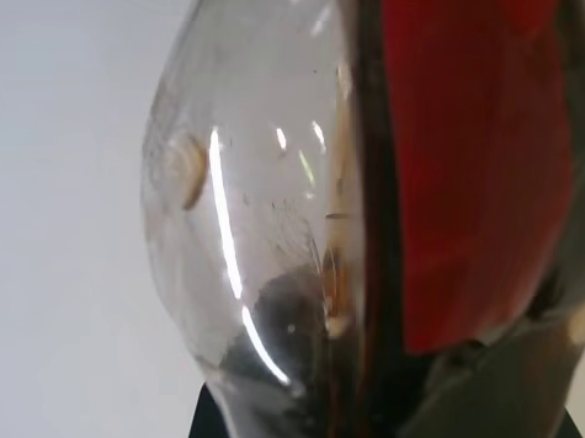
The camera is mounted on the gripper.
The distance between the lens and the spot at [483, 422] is 2.4 in.
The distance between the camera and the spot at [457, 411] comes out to 2.4 in.
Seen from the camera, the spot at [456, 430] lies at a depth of 2.3 in.
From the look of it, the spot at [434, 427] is 2.3 in from the camera.
